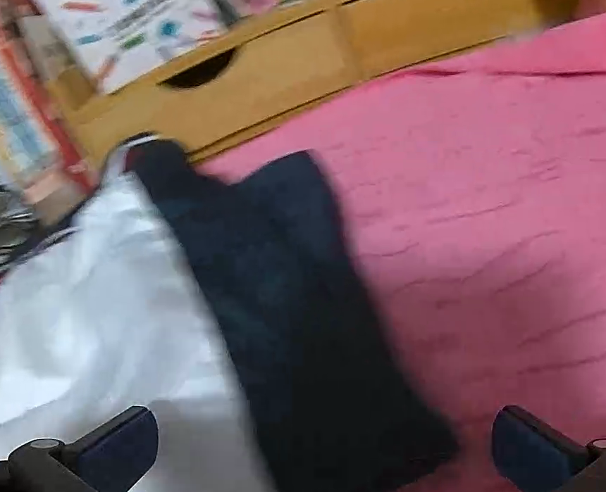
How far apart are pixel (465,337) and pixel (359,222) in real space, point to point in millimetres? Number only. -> 98
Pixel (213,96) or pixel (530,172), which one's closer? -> pixel (530,172)
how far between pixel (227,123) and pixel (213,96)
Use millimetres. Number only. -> 25
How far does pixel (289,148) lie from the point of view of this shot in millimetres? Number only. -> 376
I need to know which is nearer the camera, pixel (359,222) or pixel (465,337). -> pixel (465,337)
